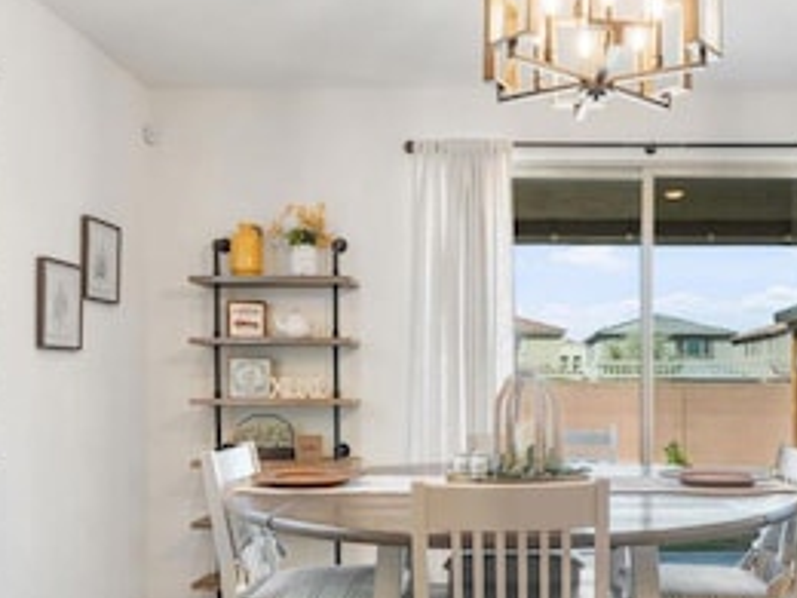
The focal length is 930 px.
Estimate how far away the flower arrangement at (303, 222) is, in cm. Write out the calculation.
Edges: (273, 224), (328, 224)
Real size ≈ 26.3 cm
Size in pixels = 328 − 273 = 55 px
Distance = focal length × real size / size in pixels = 930 × 26.3 / 55 = 444.7 cm
